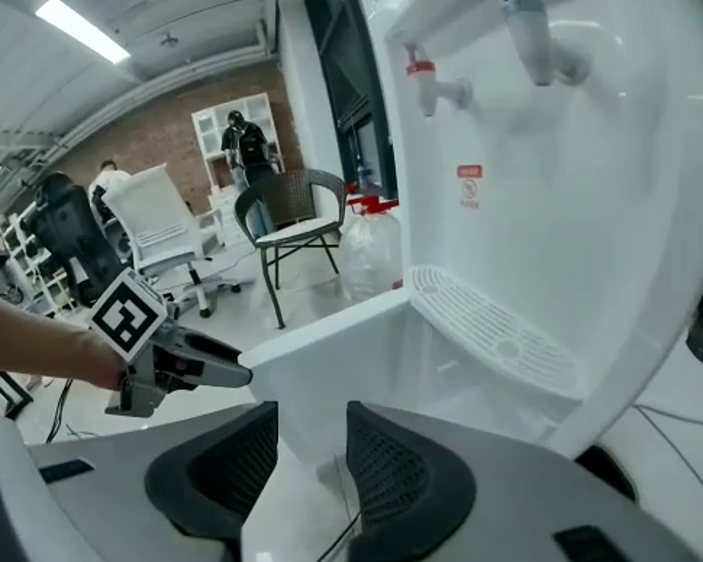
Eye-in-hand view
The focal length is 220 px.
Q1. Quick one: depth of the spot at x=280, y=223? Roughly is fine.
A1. 1.2 m

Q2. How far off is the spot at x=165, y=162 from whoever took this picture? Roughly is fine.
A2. 2.3 m

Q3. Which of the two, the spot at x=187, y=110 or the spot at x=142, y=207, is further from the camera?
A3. the spot at x=187, y=110

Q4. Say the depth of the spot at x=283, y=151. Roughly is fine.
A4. 2.8 m

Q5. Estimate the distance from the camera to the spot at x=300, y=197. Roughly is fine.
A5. 1.2 m

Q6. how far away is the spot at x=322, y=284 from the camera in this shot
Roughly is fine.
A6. 1.3 m

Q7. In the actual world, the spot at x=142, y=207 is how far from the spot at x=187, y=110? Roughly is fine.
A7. 2.6 m

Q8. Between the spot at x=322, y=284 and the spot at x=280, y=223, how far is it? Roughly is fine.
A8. 0.4 m

